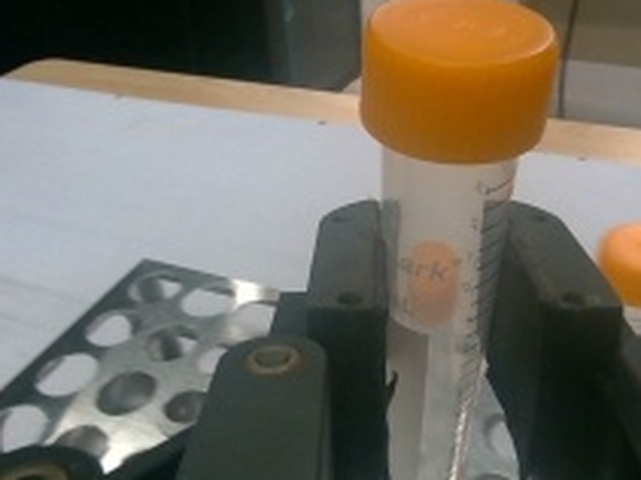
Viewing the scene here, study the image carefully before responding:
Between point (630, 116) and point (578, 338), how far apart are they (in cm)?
216.5

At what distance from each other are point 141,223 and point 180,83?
11.09 inches

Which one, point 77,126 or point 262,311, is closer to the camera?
point 262,311

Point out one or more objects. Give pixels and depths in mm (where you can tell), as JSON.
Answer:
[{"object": "orange-capped tube", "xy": [442, 281]}, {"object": "metal rack", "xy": [141, 356], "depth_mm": 223}, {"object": "white table", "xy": [80, 159], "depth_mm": 514}]

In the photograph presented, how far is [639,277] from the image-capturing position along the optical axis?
0.489 feet

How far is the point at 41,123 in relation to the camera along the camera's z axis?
576mm

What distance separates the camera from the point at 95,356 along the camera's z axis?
225 mm

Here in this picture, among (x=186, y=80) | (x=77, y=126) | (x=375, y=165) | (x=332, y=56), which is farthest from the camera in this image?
(x=332, y=56)

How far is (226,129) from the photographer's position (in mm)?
538

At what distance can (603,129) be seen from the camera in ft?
1.733

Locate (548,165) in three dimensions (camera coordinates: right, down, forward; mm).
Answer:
(160, -52, 451)

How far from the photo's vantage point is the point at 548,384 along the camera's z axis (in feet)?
0.246

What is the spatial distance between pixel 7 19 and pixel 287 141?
1.038 meters

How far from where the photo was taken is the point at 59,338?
235 millimetres

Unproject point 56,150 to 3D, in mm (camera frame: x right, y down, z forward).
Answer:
(-200, -68, 530)

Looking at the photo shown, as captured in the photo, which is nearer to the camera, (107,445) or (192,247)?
(107,445)

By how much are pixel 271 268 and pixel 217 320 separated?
0.148 meters

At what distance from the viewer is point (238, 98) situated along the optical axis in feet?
2.071
